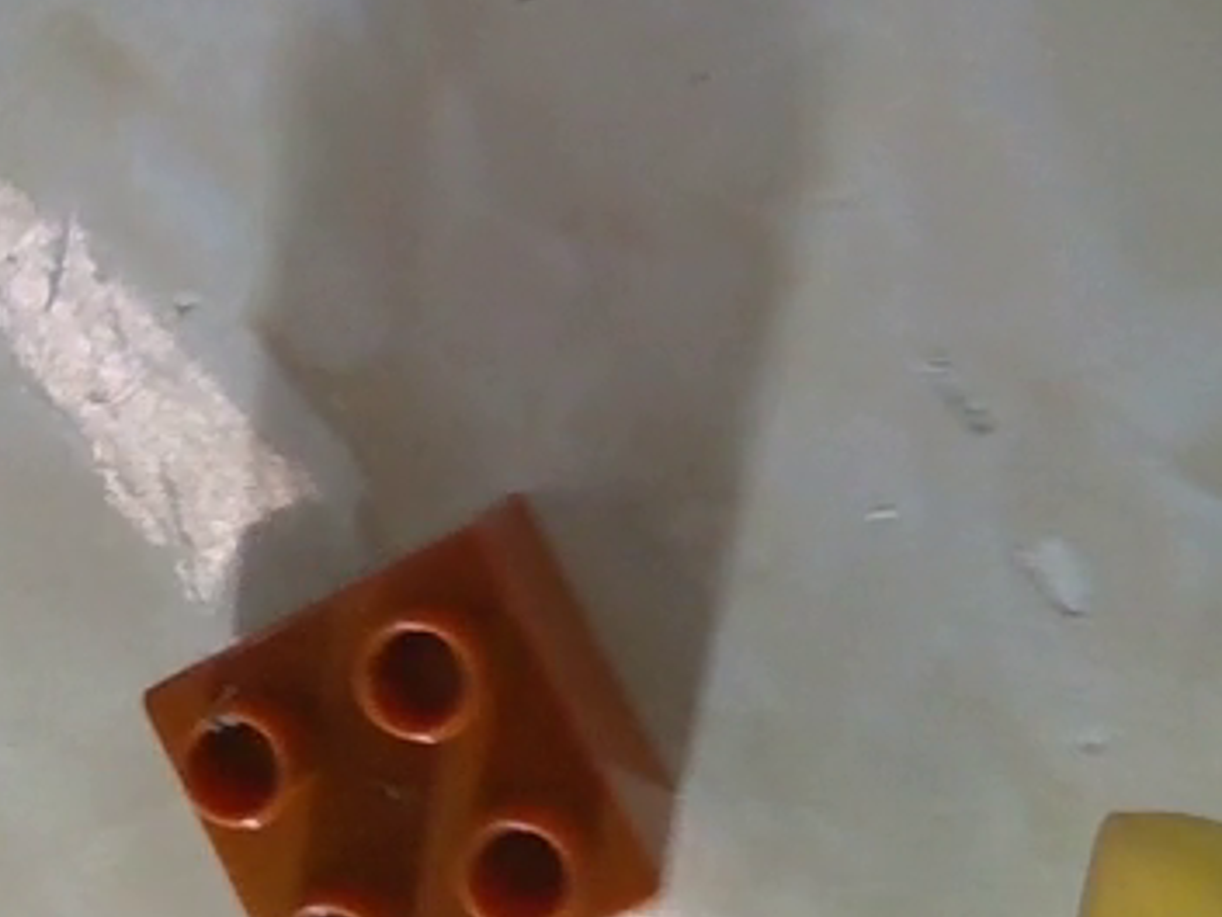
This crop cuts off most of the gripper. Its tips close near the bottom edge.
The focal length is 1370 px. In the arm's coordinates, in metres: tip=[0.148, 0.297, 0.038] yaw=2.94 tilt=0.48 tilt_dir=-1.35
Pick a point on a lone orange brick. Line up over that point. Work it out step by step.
Lone orange brick: at (411, 811)
Where the gripper would land: (531, 856)
Offset right in the picture ≈ -0.010 m
Offset up in the picture ≈ 0.001 m
Picture right, in the arm's axes = (cos(yaw), sin(yaw)) = (cos(2.94), sin(2.94)) = (-0.980, 0.200)
Picture up, in the arm's axes = (-sin(yaw), cos(yaw)) = (-0.200, -0.980)
Move = offset right × picture right + offset up × picture up = -0.010 × (-0.980, 0.200) + 0.001 × (-0.200, -0.980) = (0.010, -0.003) m
Target = tip + move = (0.148, 0.297) + (0.010, -0.003) = (0.158, 0.294) m
Length of the move = √(0.010² + (-0.003)²) = 0.010 m
Lined up before moving (within 0.02 m)? 0.010 < 0.02, so yes
